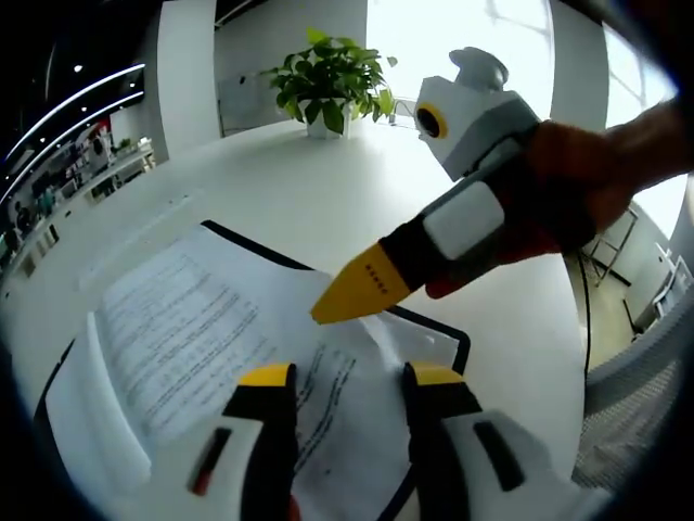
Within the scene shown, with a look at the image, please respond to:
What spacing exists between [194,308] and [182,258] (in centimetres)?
8.0

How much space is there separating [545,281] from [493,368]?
0.143 m

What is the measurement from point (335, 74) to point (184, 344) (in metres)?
0.628

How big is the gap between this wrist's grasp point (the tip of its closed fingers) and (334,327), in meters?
0.031

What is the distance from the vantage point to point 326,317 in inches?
4.40

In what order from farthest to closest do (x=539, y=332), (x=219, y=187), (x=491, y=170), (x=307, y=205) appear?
(x=219, y=187), (x=307, y=205), (x=539, y=332), (x=491, y=170)

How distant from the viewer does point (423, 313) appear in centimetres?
16.2

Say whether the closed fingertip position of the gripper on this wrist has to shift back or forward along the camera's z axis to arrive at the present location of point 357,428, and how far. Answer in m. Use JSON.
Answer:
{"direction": "back", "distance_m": 0.023}

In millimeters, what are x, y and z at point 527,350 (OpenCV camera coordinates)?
(140, 70, 130)

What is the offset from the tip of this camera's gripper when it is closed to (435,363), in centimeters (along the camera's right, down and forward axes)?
(4.9, 0.4, 0.8)

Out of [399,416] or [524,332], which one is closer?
[399,416]

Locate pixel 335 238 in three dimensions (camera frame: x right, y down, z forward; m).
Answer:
(-0.014, -0.023, 0.230)

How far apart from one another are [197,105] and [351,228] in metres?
2.830

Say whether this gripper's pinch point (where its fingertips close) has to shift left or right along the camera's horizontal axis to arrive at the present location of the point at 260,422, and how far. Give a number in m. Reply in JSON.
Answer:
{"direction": "left", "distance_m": 0.033}

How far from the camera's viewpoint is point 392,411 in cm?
9.8

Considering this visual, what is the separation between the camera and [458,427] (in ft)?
0.175

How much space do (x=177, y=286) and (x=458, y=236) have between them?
21.6 centimetres

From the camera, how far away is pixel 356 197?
0.992 feet

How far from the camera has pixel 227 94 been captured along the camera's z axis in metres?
2.222

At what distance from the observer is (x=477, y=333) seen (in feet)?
0.479

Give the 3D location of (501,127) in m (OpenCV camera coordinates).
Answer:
(0.083, -0.073, 0.089)

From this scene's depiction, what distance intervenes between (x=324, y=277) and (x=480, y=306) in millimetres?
131

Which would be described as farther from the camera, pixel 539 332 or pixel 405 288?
pixel 539 332

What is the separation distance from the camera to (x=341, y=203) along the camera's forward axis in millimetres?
287

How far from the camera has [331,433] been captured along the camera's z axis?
0.296ft

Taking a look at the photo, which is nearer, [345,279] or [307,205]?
[345,279]

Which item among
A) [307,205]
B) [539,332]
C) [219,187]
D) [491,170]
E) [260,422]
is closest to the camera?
[260,422]
